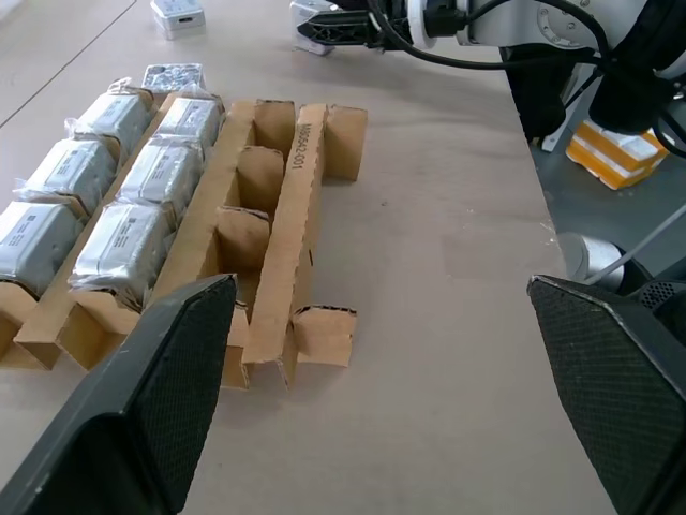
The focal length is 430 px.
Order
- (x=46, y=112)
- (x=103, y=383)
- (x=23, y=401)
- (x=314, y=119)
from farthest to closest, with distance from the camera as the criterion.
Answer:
(x=46, y=112)
(x=314, y=119)
(x=23, y=401)
(x=103, y=383)

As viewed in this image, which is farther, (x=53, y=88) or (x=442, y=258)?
(x=53, y=88)

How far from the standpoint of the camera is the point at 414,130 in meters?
0.31

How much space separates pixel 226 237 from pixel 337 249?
0.06 metres

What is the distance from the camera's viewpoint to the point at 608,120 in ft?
1.04

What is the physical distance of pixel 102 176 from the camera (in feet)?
0.72

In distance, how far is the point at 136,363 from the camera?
0.06m

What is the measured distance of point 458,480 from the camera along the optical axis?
0.15 meters

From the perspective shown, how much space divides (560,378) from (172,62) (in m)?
0.39

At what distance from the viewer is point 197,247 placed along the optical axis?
19.1cm

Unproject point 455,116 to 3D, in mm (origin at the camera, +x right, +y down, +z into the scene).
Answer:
(86, -112, 325)

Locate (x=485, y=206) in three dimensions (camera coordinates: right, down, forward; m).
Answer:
(0.088, -0.033, 0.261)

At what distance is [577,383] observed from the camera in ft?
0.27

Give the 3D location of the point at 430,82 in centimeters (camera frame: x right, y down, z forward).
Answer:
(7.4, -15.1, 35.6)

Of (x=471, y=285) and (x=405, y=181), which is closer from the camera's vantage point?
(x=471, y=285)

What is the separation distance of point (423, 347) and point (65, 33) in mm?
434

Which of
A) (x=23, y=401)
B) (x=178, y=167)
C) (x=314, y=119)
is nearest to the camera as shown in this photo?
(x=23, y=401)

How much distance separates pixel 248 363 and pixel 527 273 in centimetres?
15.4

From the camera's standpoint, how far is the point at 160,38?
39.1 centimetres

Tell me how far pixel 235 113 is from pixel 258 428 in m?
0.19

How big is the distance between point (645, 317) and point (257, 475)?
0.13 m

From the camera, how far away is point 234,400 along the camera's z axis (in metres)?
0.17

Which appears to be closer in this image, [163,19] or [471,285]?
[471,285]
